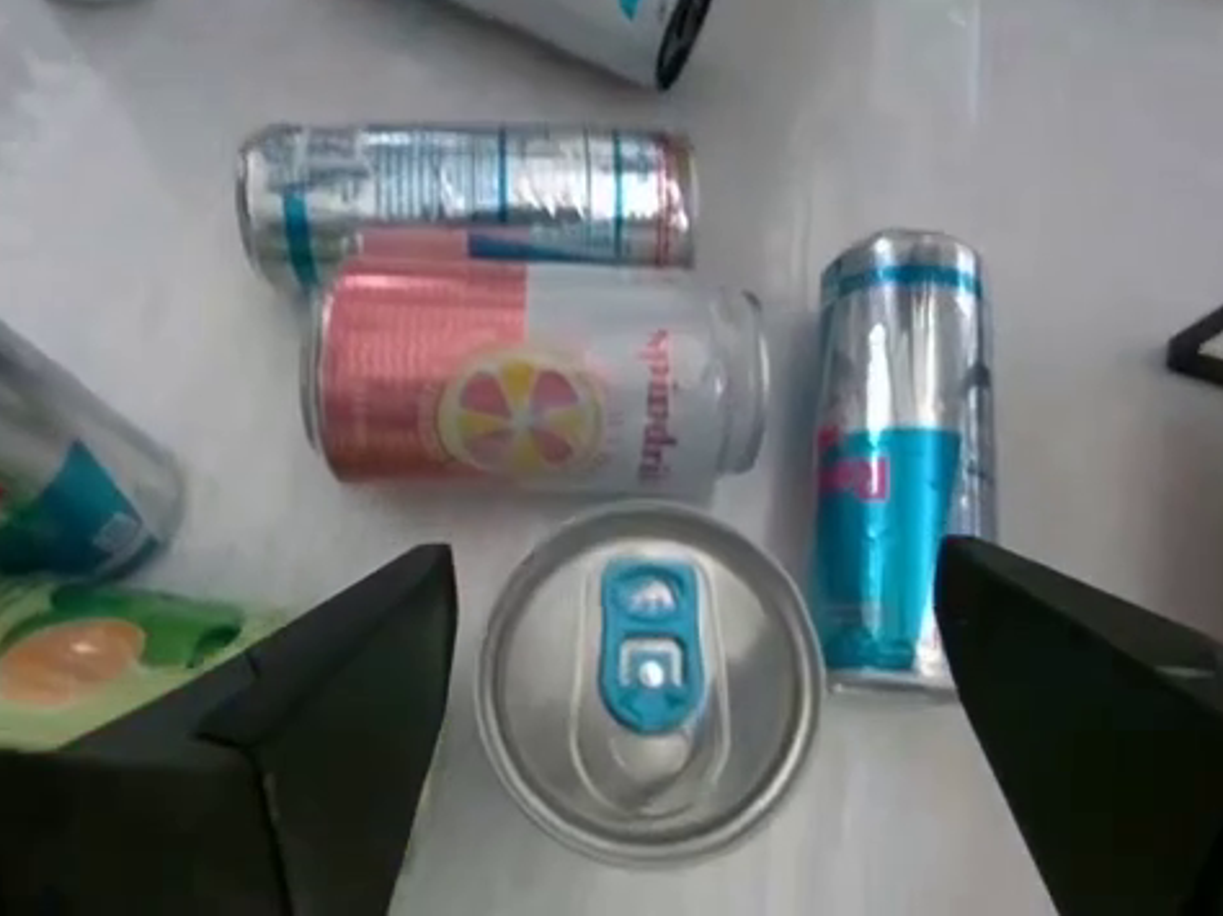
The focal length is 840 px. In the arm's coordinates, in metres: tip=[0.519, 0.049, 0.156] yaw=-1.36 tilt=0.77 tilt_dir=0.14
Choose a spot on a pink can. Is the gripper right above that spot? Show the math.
Pink can: at (540, 383)
Spot straight below the gripper: (668, 625)
Offset right in the picture ~ -0.023 m
Offset up in the picture ~ 0.073 m
Picture right, in the arm's axes = (cos(yaw), sin(yaw)) = (cos(-1.36), sin(-1.36)) = (0.209, -0.978)
Picture up, in the arm's axes = (-sin(yaw), cos(yaw)) = (0.978, 0.209)
Move = offset right * picture right + offset up * picture up = -0.023 * (0.209, -0.978) + 0.073 * (0.978, 0.209) = (0.067, 0.038) m
Goal = tip + move = (0.519, 0.049) + (0.067, 0.038) = (0.586, 0.087) m
Length of the move = sqrt(0.067**2 + 0.038**2) = 0.077 m
Lined up (within 0.02 m)? 0.077 >= 0.02, so no
